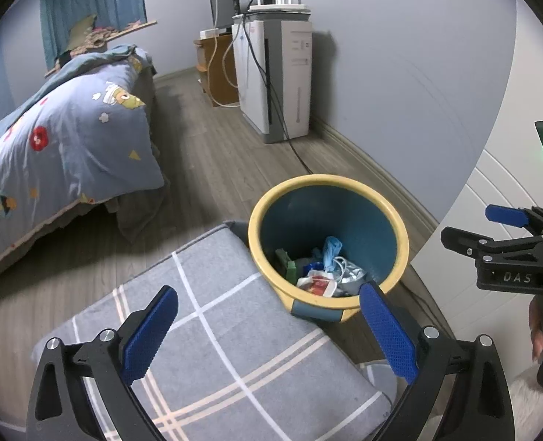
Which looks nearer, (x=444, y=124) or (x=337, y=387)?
(x=337, y=387)

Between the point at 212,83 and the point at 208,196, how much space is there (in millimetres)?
934

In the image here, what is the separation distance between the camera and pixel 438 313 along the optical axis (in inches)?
18.30

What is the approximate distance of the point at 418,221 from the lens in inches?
25.65

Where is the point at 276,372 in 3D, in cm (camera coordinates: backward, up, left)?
(-23.9, -19.1, -0.6)

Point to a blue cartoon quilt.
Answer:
[67,127]

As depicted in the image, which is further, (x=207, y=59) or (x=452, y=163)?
(x=207, y=59)

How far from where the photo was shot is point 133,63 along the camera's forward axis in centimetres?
71.0

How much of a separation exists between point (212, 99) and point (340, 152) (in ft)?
3.173

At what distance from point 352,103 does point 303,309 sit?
79.5 cm

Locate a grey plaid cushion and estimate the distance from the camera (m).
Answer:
(210, 352), 0.259 m

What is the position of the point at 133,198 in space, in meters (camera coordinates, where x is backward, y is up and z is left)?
(-0.629, 0.072, 0.441)

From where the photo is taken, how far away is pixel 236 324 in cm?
28.4

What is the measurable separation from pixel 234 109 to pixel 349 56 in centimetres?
86.2

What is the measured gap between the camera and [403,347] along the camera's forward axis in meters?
0.063

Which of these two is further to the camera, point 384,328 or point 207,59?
point 207,59

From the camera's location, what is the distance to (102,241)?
665mm

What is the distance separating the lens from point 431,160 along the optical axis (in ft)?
1.759

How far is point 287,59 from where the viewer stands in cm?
73.0
